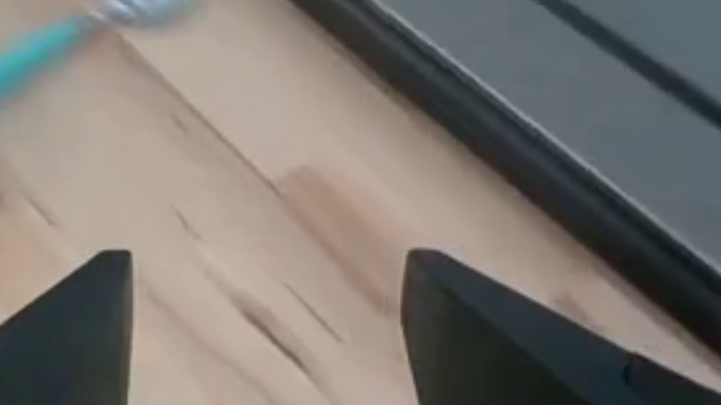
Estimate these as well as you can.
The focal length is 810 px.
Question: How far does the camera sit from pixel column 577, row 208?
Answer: around 0.399 m

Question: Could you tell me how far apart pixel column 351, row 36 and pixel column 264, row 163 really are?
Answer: around 0.099 m

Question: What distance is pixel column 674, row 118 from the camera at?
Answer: around 1.898 m

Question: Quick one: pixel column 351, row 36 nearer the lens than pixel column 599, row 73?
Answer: yes

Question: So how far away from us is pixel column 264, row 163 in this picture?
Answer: around 0.374 m

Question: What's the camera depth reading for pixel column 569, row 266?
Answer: around 0.390 m

